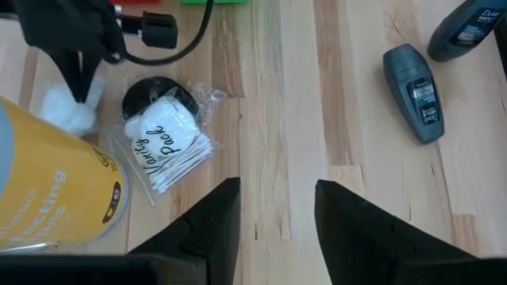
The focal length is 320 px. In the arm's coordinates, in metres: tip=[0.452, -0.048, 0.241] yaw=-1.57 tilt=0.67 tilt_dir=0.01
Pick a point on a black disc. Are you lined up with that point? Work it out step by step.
Black disc: at (150, 89)
Spot straight below the gripper: (258, 222)
Error right in the image ~ -0.126 m
Error up in the image ~ 0.149 m
Image right, in the arm's axes = (cos(yaw), sin(yaw)) = (cos(-1.57), sin(-1.57)) = (0.001, -1.000)
Image up, in the arm's axes = (-sin(yaw), cos(yaw)) = (1.000, 0.001)
Move = error right * image right + error up * image up = -0.126 * (0.001, -1.000) + 0.149 * (1.000, 0.001) = (0.149, 0.126) m
Target = tip + move = (0.452, -0.048) + (0.149, 0.126) = (0.601, 0.078) m
Length of the move = sqrt(0.149**2 + 0.126**2) = 0.195 m
Lined up (within 0.02 m)? 0.195 >= 0.02, so no
